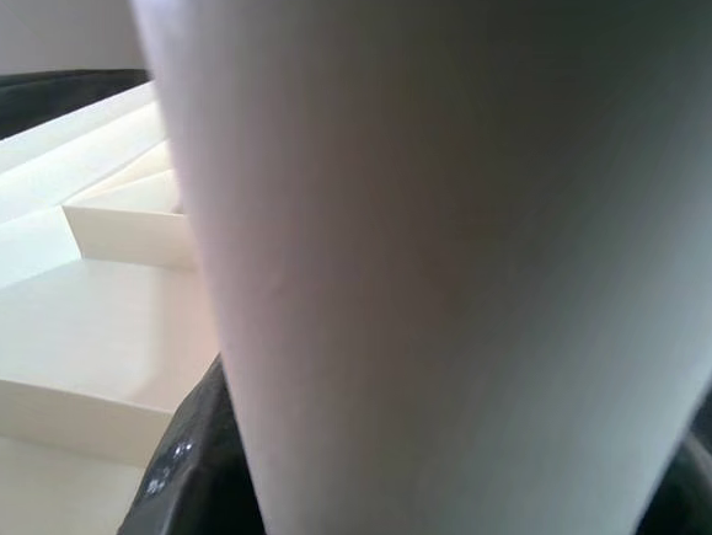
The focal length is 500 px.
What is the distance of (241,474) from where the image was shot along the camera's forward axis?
6.2cm

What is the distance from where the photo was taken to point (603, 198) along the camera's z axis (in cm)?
4.8

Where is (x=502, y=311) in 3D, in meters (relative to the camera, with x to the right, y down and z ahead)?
(0.015, 0.005, 0.052)

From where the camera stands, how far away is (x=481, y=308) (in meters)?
0.052

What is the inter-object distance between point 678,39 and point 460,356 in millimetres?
36

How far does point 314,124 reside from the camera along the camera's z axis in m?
0.049

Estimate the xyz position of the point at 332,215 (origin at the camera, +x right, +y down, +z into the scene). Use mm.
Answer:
(-2, -5, 52)

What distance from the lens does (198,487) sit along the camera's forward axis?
0.058 metres

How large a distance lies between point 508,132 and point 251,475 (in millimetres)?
52

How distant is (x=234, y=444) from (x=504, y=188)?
4.4cm

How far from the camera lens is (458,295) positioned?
0.169 feet

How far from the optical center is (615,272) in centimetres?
5.1

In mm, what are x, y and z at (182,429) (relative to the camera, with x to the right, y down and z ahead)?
(-22, 21, 65)

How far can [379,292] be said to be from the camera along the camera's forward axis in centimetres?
5.3

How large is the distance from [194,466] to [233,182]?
3.3 centimetres

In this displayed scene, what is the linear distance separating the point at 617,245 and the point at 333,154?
0.030 metres

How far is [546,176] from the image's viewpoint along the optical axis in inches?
1.84
